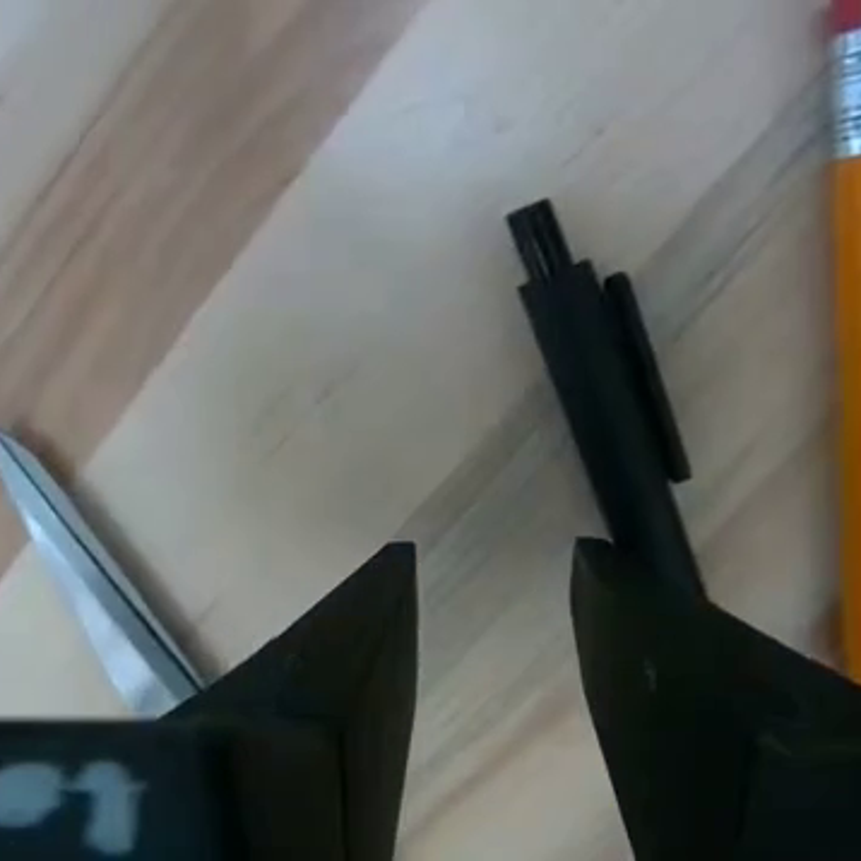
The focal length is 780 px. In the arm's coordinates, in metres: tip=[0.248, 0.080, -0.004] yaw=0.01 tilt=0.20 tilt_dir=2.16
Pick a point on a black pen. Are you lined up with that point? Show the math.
Black pen: at (607, 395)
Spot straight below the gripper: (504, 568)
Error right in the picture ~ 0.013 m
Error up in the picture ~ 0.026 m
Picture right, in the arm's axes = (cos(yaw), sin(yaw)) = (cos(0.01), sin(0.01)) = (1.000, 0.010)
Picture up, in the arm's axes = (-sin(yaw), cos(yaw)) = (-0.010, 1.000)
Move = error right * picture right + error up * picture up = 0.013 * (1.000, 0.010) + 0.026 * (-0.010, 1.000) = (0.013, 0.026) m
Target = tip + move = (0.248, 0.080) + (0.013, 0.026) = (0.261, 0.106) m
Length of the move = sqrt(0.013**2 + 0.026**2) = 0.029 m
Lined up (within 0.02 m)? 0.029 >= 0.02, so no
